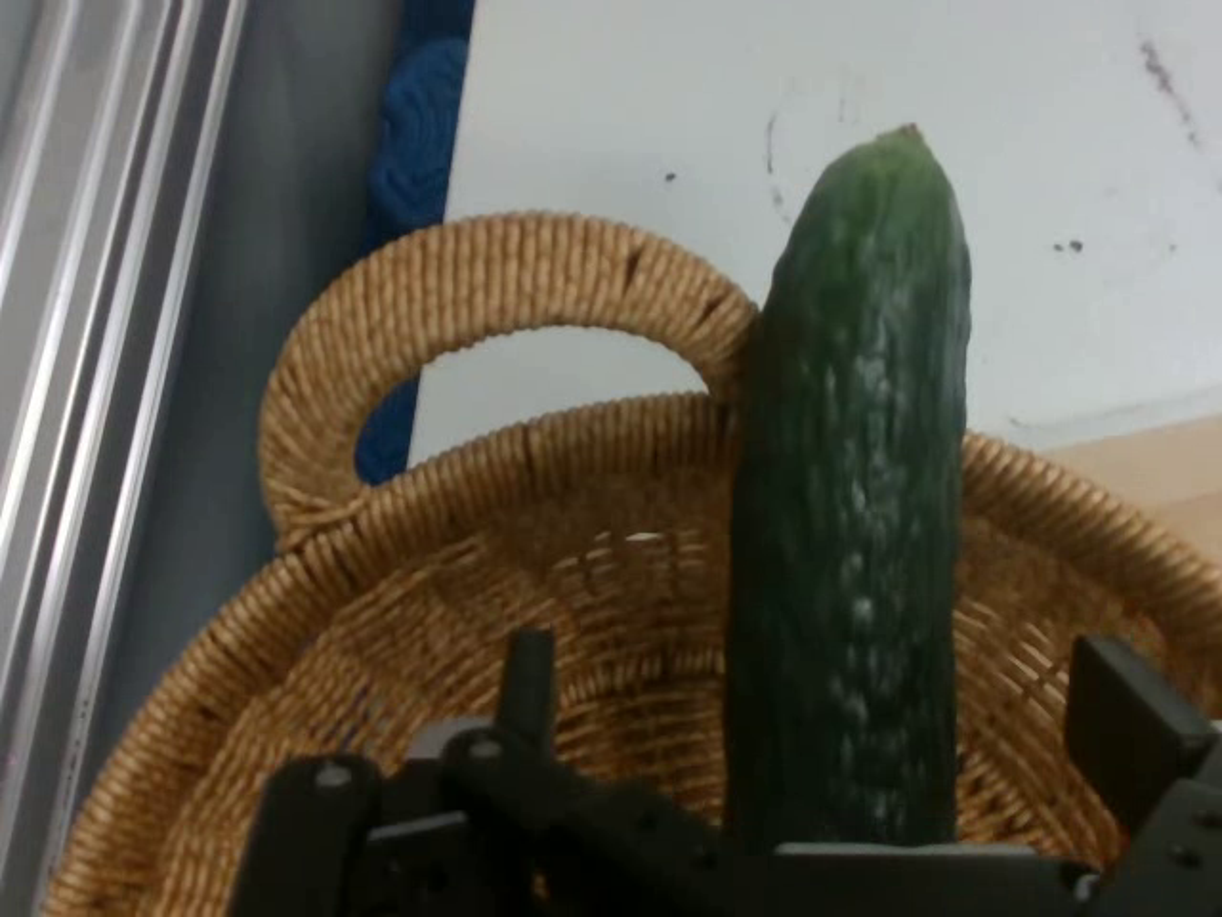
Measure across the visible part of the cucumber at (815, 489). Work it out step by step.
Physical span ≈ 3.7 cm
Edges: (734, 487), (959, 493)
Span in pixels = sqrt((959 - 734)^2 + (493 - 487)^2) = 225 px
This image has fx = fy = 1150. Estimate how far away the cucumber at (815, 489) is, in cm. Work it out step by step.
Distance = focal length * physical span / span in pixels = 1150 * 3.7 / 225 = 18.9 cm
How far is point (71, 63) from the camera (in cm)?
39.7
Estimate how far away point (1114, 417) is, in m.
0.315
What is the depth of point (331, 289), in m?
0.209
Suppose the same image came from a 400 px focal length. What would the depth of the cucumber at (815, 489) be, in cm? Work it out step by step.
Distance = focal length * physical span / span in pixels = 400 * 3.7 / 225 = 6.6 cm
